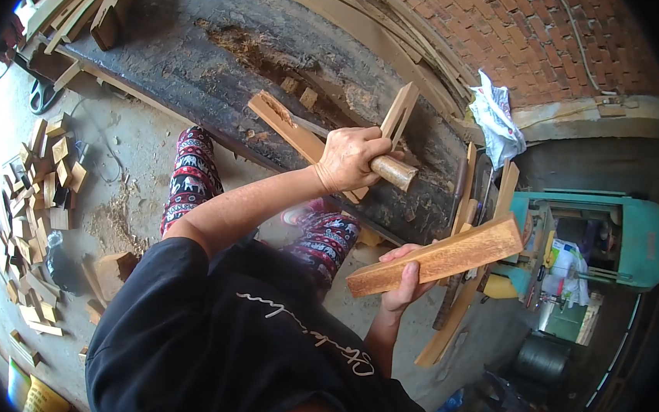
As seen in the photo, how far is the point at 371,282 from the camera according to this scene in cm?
36.1

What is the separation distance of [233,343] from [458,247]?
258 mm

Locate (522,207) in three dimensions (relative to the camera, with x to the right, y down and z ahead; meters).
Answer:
(1.504, 0.008, 1.403)

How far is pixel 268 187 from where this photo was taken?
0.310 metres

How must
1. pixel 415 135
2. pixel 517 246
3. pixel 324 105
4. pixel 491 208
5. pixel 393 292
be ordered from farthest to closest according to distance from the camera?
pixel 491 208 → pixel 324 105 → pixel 415 135 → pixel 393 292 → pixel 517 246

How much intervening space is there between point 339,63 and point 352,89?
0.236 ft

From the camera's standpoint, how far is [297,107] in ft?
1.457

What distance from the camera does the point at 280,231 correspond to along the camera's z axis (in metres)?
1.135

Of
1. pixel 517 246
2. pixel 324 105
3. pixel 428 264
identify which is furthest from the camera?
pixel 324 105

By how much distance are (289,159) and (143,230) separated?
911 mm

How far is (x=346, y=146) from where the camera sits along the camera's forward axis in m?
0.299

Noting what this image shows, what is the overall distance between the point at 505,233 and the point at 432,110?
0.519 metres

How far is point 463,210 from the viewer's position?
658 millimetres

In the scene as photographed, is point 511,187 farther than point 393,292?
Yes

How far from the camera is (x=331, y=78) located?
0.499 metres

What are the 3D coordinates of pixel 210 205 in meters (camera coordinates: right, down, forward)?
(-0.154, -0.002, 0.282)

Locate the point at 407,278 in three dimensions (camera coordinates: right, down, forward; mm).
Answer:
(103, 96, 293)

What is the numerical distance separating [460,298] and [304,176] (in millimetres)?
690

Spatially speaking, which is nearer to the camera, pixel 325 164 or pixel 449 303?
pixel 325 164

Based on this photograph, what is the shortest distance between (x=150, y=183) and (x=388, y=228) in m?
1.018

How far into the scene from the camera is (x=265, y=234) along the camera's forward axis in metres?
1.117

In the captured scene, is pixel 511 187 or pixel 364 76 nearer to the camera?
pixel 364 76

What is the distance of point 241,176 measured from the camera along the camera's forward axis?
3.421 feet
